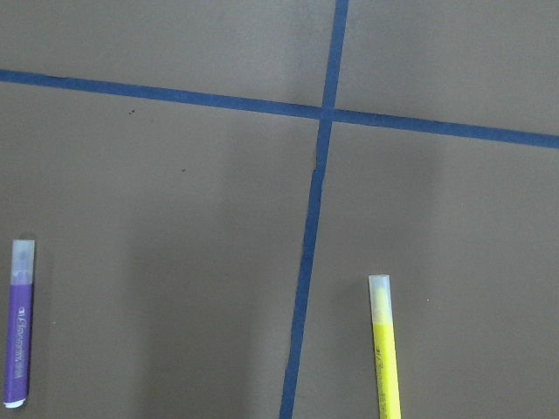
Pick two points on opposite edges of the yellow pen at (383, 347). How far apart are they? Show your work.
True size ≈ 1.7 cm
Endpoints: (373, 348), (395, 346)
Size in the image = √((395 − 373)² + (348 − 346)²) = 22 px
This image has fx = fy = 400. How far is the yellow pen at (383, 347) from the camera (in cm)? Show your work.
Depth = focal length × true size ÷ size in the image = 400 × 1.7 ÷ 22 = 30.9 cm
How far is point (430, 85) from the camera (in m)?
0.327
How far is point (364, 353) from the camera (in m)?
0.321
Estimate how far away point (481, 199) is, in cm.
32.2
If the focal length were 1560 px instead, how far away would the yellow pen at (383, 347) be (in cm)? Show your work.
Depth = focal length × true size ÷ size in the image = 1560 × 1.7 ÷ 22 = 120.5 cm
